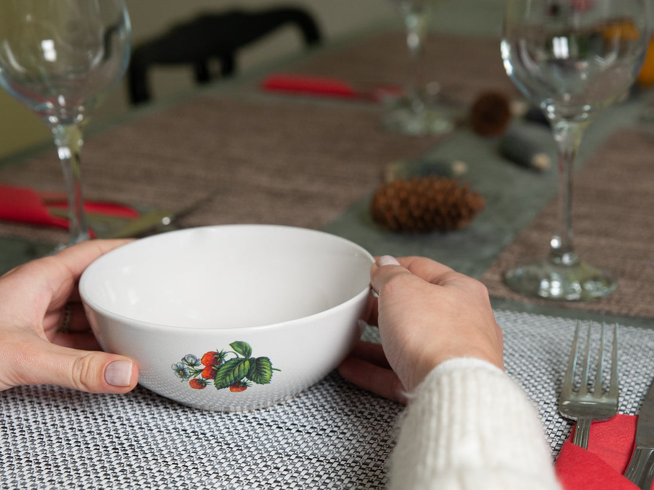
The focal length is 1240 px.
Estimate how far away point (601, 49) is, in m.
0.733
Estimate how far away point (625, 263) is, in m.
0.835
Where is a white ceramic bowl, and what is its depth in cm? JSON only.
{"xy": [231, 310], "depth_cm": 72.1}
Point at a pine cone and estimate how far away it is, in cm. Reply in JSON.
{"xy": [425, 204], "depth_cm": 88.5}
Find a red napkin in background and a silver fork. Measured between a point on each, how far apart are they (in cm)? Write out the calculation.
Red napkin in background: at (324, 87), depth ≈ 130.0 cm
Silver fork: at (585, 394), depth ≈ 63.4 cm
Offset across the image ≈ 30.5 cm
Depth offset = 130.0 - 63.4 = 66.6 cm
Total distance = √(offset across the image² + depth offset²) = √(30.5² + 66.6²) = 73.3 cm
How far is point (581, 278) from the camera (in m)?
0.796
